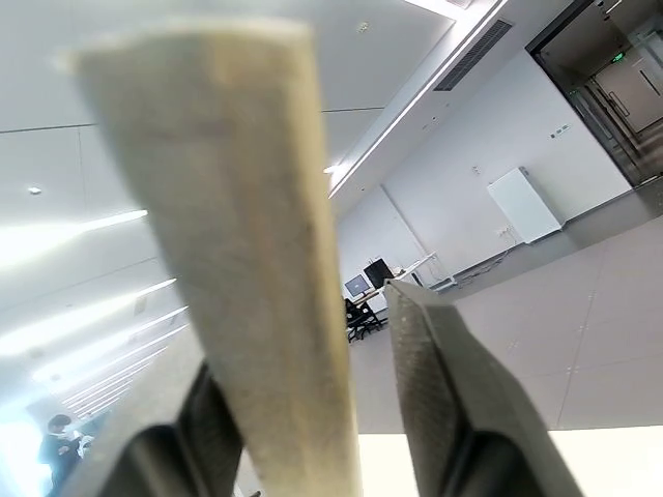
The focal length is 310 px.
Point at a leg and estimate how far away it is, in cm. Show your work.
Location: (238, 260)
Endpoints: (187, 22), (231, 414)
Size in the image = √((231 - 187)² + (414 - 22)²) = 394 px
Real size ≈ 6.9 cm
Distance from the camera = focal length · real size / size in the image = 310 · 6.9 / 394 = 5.4 cm
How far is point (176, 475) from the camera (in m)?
0.059
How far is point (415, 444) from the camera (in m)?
0.076
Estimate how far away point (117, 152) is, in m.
0.047
